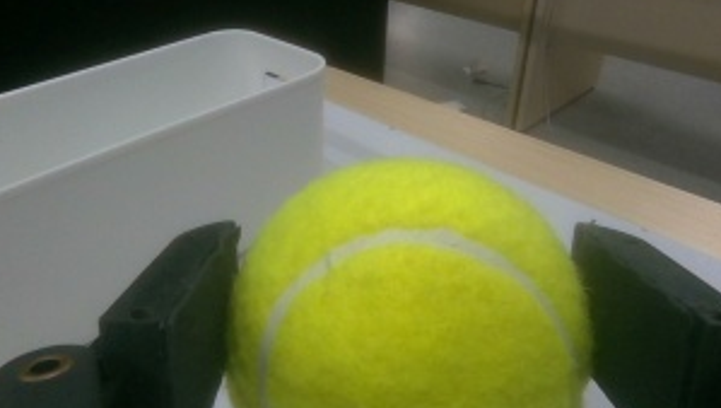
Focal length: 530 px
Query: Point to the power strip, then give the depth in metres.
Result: Can't see any power strip.
